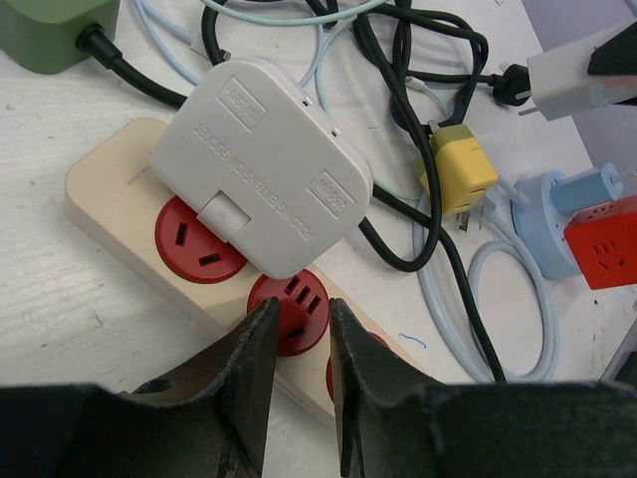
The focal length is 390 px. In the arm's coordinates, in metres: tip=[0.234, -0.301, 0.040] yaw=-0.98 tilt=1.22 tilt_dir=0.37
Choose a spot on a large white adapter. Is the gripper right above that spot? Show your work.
Large white adapter: at (251, 153)
Spot straight below the gripper: (290, 309)
Offset right in the image ≈ -0.033 m
Offset up in the image ≈ 0.044 m
Image right, in the arm's axes = (cos(yaw), sin(yaw)) = (cos(-0.98), sin(-0.98)) = (0.557, -0.830)
Image up, in the arm's axes = (-sin(yaw), cos(yaw)) = (0.830, 0.557)
Move = offset right × image right + offset up × image up = -0.033 × (0.557, -0.830) + 0.044 × (0.830, 0.557) = (0.018, 0.052) m
Target = tip + move = (0.234, -0.301) + (0.018, 0.052) = (0.252, -0.249) m
Length of the move = √(0.018² + 0.052²) = 0.055 m
Lined up (within 0.02 m)? 0.055 ≥ 0.02, so no
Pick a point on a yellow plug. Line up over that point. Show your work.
Yellow plug: at (468, 174)
Spot straight below the gripper: (290, 309)
Offset right in the image ≈ 0.110 m
Offset up in the image ≈ 0.087 m
Image right, in the arm's axes = (cos(yaw), sin(yaw)) = (cos(-0.98), sin(-0.98)) = (0.557, -0.830)
Image up, in the arm's axes = (-sin(yaw), cos(yaw)) = (0.830, 0.557)
Move = offset right × image right + offset up × image up = 0.110 × (0.557, -0.830) + 0.087 × (0.830, 0.557) = (0.133, -0.043) m
Target = tip + move = (0.234, -0.301) + (0.133, -0.043) = (0.367, -0.344) m
Length of the move = √(0.133² + (-0.043)²) = 0.140 m
Lined up before moving (within 0.02 m)? 0.140 ≥ 0.02, so no
